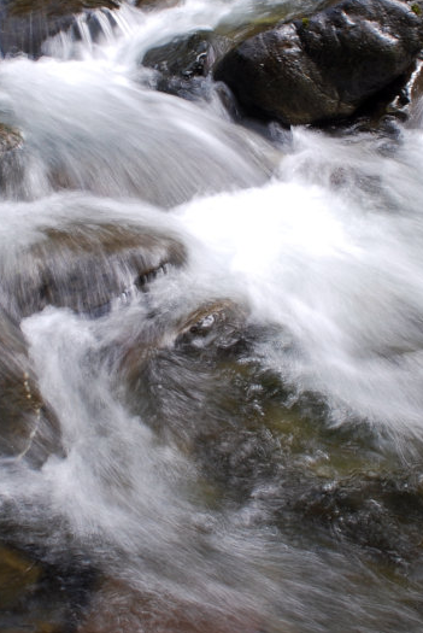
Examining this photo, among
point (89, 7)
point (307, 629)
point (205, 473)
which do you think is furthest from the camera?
point (89, 7)

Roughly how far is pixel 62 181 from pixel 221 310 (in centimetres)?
146

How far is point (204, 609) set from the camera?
9.38 feet

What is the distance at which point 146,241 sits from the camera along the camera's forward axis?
4.42 m

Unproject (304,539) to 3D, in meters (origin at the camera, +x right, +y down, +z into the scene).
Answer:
(0.32, 0.77, 3.13)

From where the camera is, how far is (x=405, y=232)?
496 cm

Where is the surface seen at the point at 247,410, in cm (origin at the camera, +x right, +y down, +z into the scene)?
(15, 38, 363)

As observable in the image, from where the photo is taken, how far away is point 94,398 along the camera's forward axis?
12.3 feet

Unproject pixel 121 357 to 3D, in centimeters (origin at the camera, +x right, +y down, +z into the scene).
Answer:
(-41, 18, 389)

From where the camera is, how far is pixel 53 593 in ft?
9.37

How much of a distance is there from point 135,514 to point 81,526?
8.1 inches

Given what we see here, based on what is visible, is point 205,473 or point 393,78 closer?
point 205,473

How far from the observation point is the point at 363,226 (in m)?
4.99

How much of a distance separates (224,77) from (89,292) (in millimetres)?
2211

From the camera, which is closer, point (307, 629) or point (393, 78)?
point (307, 629)

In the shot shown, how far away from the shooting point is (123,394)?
3752 mm

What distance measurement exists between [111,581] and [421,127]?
3881 mm

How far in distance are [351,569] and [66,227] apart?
2341 mm

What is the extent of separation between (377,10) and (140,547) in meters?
3.58

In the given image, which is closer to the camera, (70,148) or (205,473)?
(205,473)

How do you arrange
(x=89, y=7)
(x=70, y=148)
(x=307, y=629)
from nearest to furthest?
(x=307, y=629) < (x=70, y=148) < (x=89, y=7)

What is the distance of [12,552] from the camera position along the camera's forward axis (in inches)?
118

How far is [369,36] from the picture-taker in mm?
5072
